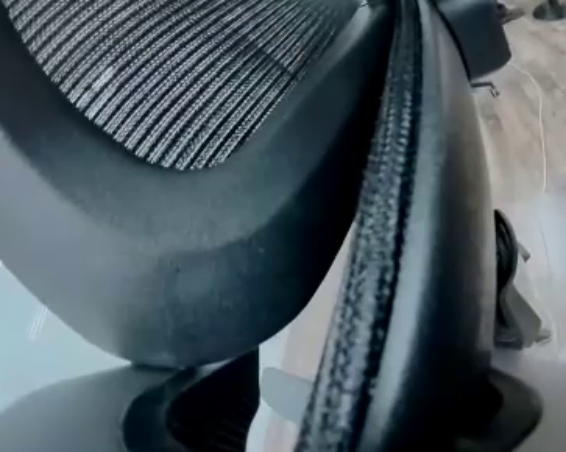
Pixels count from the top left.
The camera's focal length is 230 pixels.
(1) The point at (488,105) is how far from the camera?
[1] 50.7cm
[2] 94.1cm
[3] 324.5cm
[4] 174.7cm
Solution: [2]
(2) The point at (523,63) is how far from the camera?
[1] 295.0cm
[2] 188.6cm
[3] 120.6cm
[4] 77.1cm
Solution: [4]
(3) The point at (527,222) is how far from the camera?
[1] 33.8cm
[2] 60.8cm
Solution: [2]
(4) The point at (534,114) is how far from the camera?
[1] 67.4cm
[2] 37.9cm
[3] 119.7cm
Solution: [1]
(5) The point at (524,133) is how far from the camera?
[1] 41.9cm
[2] 70.5cm
Solution: [2]
(6) The point at (484,106) is how far from the camera?
[1] 38.9cm
[2] 96.8cm
[3] 61.3cm
Solution: [2]
(7) What's the z-distance of the point at (548,150) from the camera?
[1] 27.0cm
[2] 58.6cm
Solution: [2]
